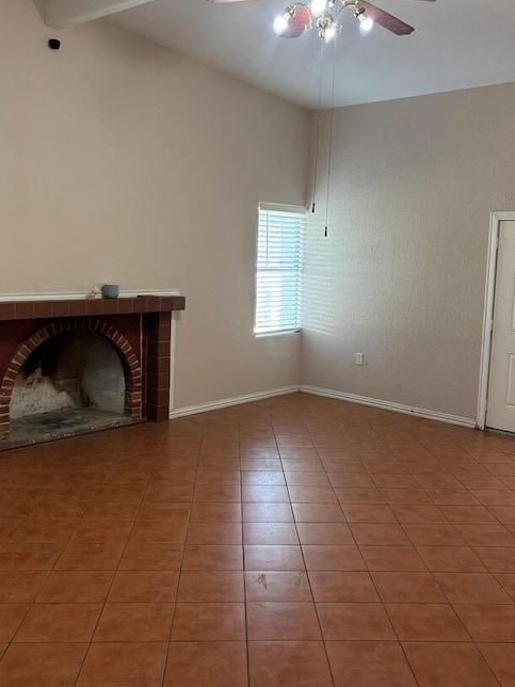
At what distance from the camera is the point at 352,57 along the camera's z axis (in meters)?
4.77

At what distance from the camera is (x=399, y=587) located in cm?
289

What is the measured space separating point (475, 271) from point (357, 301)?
4.11ft

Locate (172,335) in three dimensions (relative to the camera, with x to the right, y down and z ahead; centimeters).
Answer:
(-73, -7, 543)

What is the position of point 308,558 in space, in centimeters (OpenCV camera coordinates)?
(25, 104, 313)

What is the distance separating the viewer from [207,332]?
18.9 ft

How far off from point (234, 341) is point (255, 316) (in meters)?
0.37

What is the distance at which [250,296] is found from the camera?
241 inches

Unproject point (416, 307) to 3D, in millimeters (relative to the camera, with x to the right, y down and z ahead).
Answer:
(1466, -331, 5786)

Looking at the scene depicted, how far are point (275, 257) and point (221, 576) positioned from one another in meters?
3.94

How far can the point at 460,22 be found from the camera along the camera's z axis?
13.0 ft

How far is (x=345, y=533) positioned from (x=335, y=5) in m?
2.97

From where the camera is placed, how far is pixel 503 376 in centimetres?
531

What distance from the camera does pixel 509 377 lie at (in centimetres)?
527

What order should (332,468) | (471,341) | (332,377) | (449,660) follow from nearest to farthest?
(449,660) < (332,468) < (471,341) < (332,377)

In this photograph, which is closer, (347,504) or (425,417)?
(347,504)

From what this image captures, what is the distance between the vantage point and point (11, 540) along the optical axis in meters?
3.23

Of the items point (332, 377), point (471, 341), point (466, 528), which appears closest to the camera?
point (466, 528)

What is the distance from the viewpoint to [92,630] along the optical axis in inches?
98.9

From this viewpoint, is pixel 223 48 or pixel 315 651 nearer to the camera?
pixel 315 651

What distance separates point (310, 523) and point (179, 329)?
246 centimetres

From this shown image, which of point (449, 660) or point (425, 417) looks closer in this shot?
point (449, 660)

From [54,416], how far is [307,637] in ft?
11.0
